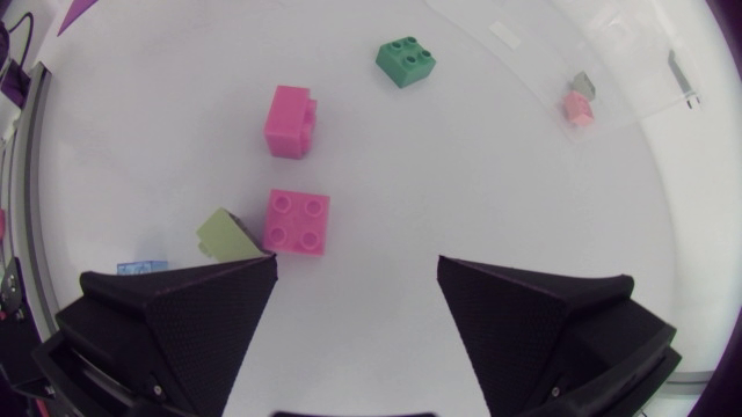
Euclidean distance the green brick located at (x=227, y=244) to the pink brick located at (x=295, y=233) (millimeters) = 34
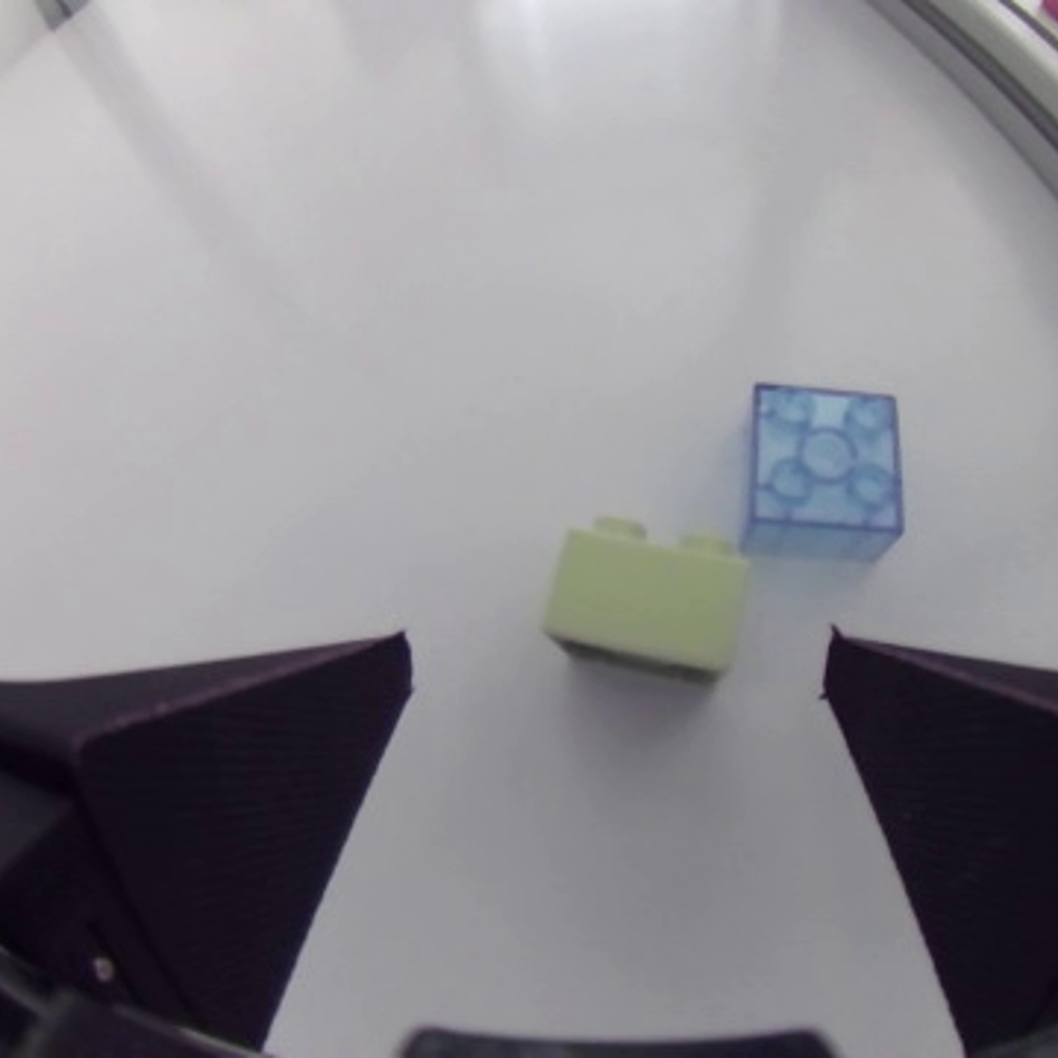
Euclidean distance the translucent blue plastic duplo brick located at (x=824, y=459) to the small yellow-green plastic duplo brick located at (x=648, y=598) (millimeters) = 48
